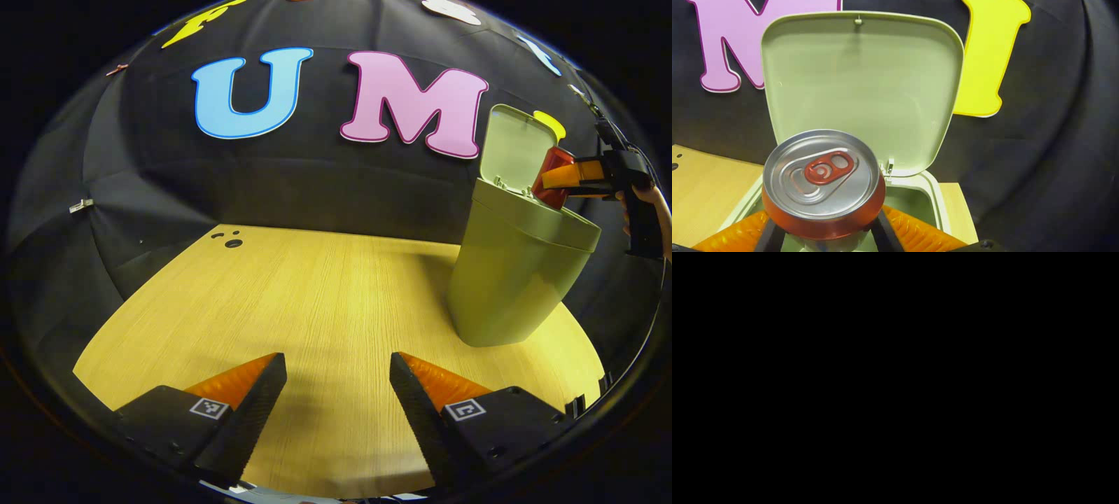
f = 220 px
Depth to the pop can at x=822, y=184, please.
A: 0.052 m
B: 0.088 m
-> B
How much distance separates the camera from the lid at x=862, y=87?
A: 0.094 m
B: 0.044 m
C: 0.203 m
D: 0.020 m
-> C
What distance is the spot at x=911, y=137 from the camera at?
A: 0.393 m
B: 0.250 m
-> B
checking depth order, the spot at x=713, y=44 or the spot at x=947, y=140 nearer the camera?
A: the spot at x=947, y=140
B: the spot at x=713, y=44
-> B
